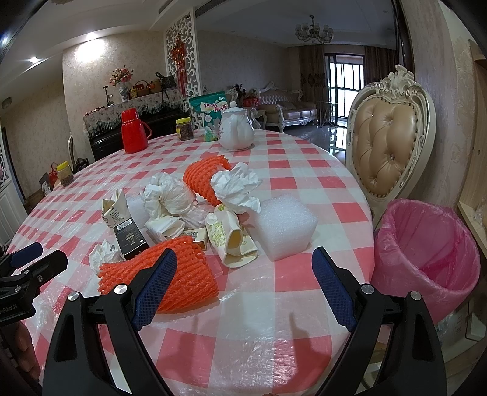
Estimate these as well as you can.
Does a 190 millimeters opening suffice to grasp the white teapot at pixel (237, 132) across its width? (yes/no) yes
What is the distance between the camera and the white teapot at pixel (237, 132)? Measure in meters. 0.575 meters
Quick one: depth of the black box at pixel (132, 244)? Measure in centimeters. 21.7 centimeters
